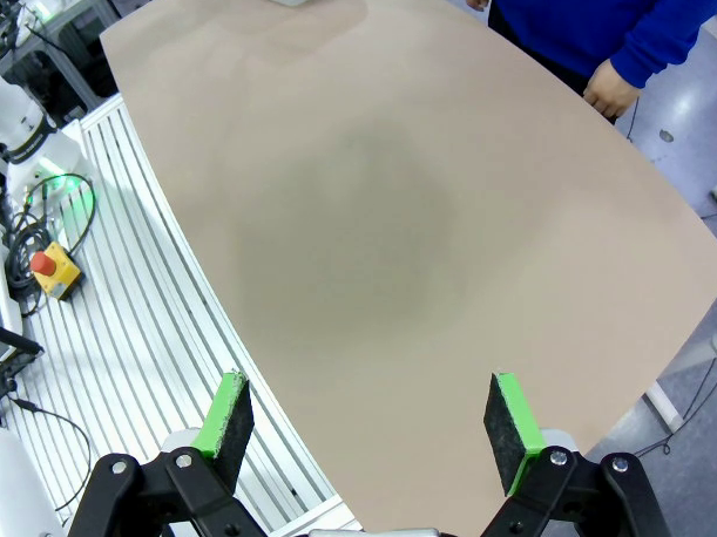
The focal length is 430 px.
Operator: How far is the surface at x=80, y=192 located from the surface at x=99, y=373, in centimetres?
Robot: Approximately 41.0 centimetres.
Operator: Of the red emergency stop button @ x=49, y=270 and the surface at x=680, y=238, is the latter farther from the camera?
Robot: no
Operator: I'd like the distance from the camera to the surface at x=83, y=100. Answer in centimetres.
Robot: About 164.7 centimetres.
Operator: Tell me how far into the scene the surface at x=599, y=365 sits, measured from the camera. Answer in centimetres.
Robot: Its depth is about 42.1 centimetres.
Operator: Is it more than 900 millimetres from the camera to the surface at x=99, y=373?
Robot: no
